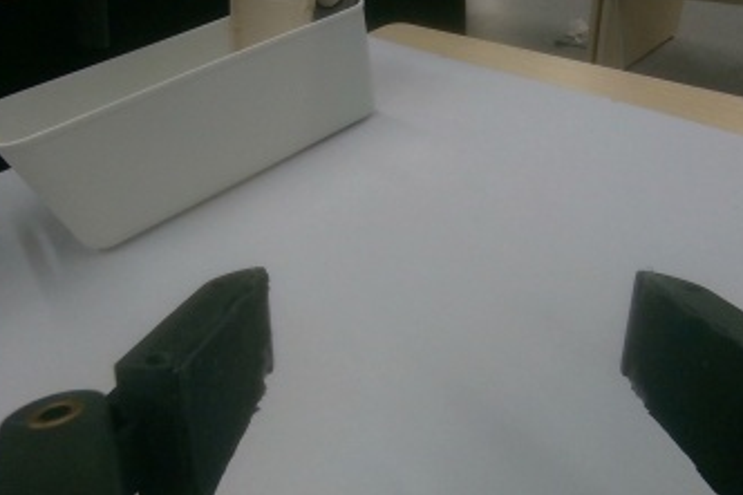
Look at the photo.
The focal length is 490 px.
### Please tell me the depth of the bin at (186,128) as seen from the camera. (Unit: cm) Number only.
34.0

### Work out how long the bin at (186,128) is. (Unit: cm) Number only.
26.0

